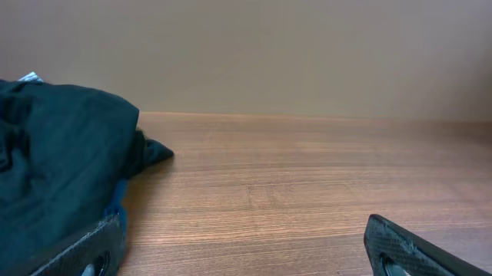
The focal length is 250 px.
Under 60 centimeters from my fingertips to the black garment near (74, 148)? Yes
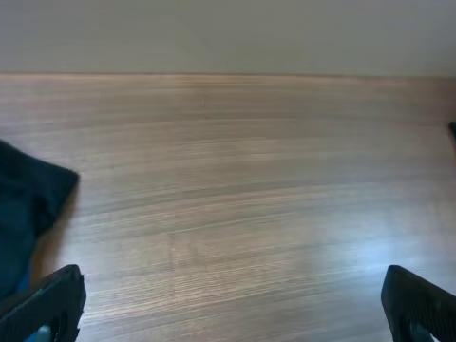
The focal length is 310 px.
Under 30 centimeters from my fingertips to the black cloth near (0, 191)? No
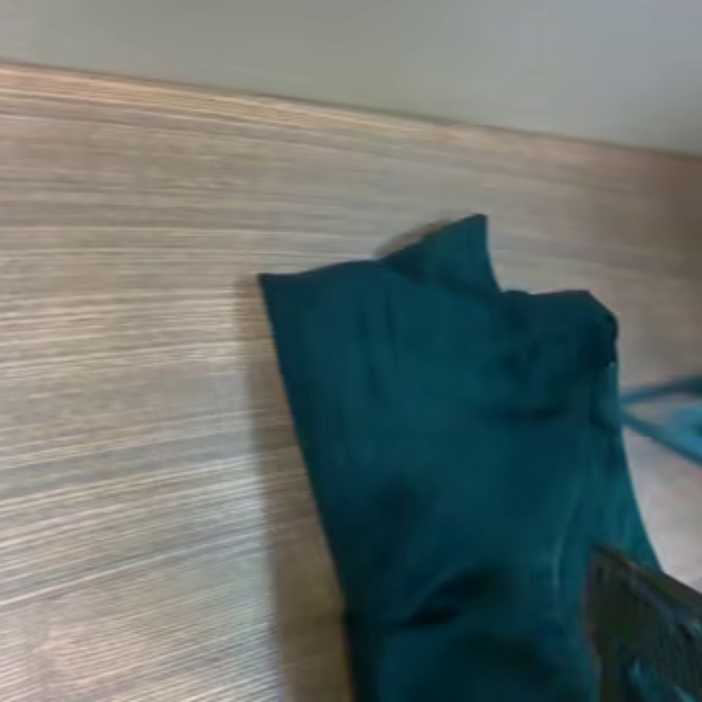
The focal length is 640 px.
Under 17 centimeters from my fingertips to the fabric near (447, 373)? No
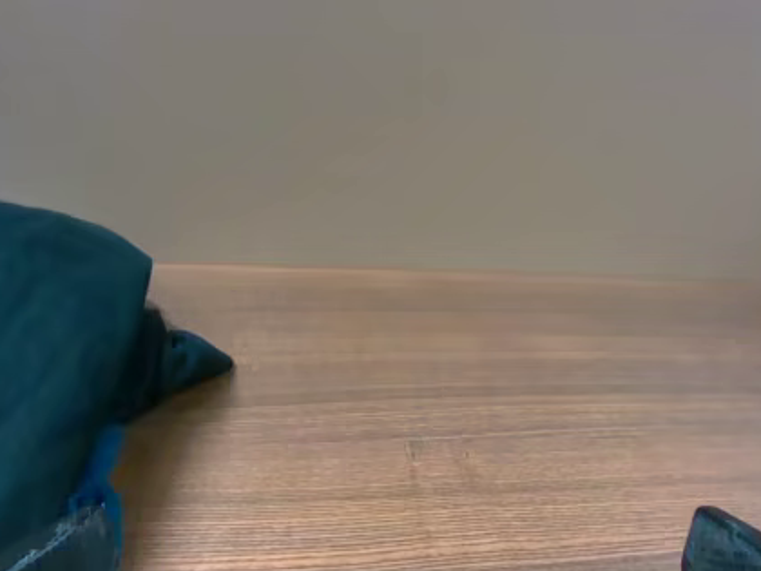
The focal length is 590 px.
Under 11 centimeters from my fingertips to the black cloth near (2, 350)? No
